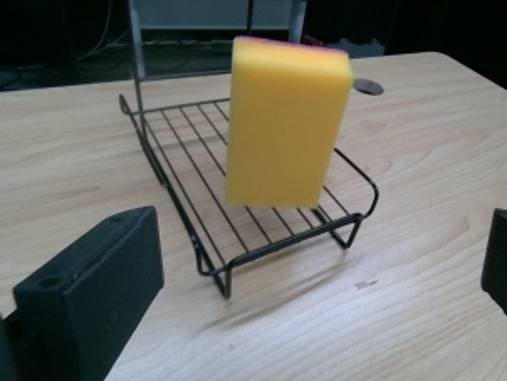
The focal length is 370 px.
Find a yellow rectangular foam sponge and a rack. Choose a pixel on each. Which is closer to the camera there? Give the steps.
Yellow rectangular foam sponge: at (292, 79), depth ≈ 20.4 cm
Rack: at (235, 234), depth ≈ 29.4 cm
Depths: 20.4 < 29.4
Answer: yellow rectangular foam sponge
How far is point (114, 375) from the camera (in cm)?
20.7
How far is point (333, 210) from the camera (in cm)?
33.1
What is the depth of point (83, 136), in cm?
34.8
